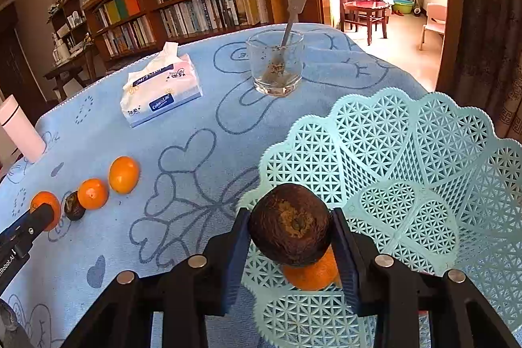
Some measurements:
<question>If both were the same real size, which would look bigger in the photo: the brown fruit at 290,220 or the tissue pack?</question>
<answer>the brown fruit</answer>
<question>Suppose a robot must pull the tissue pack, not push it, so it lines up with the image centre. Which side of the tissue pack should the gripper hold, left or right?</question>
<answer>right</answer>
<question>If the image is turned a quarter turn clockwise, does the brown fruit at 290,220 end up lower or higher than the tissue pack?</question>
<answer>lower</answer>
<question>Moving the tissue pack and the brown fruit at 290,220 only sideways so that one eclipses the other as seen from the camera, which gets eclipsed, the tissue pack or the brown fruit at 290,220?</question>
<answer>the tissue pack</answer>
